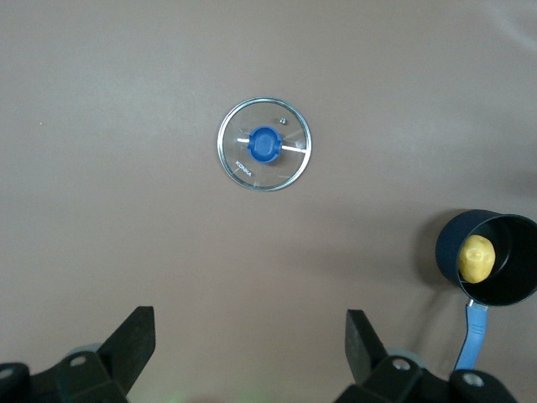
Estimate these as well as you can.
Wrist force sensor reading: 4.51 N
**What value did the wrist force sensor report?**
The wrist force sensor reported 4.51 N.

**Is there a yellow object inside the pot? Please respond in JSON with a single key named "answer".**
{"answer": "yes"}

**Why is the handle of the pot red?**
The handle is blue, not red.

**how much distance between gripper fingers and the lid @ (x=264, y=144)
Answer in a sentence.**
The lid @ (x=264, y=144) is 41.9 cm away.

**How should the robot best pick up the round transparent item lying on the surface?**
It should grasp the central knob gently and lift straight up, as the clear part may be fragile.

